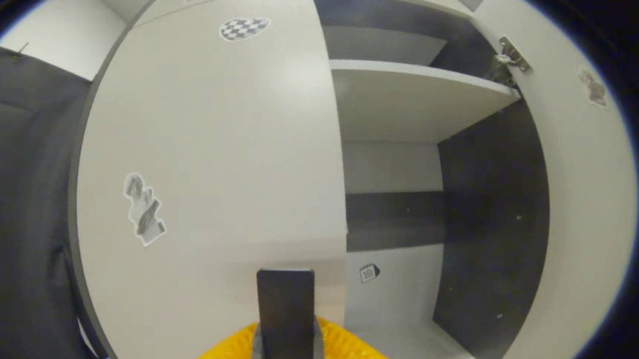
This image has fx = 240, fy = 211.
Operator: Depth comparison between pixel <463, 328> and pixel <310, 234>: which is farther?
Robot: pixel <463, 328>
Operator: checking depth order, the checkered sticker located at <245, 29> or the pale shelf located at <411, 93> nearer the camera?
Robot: the checkered sticker
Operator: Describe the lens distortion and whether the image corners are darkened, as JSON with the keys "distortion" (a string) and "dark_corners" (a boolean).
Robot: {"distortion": "fisheye", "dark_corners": true}
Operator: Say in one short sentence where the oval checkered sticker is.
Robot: The oval checkered sticker is on the upper part of the white door on the left.
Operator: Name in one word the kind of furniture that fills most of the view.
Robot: Cabinet
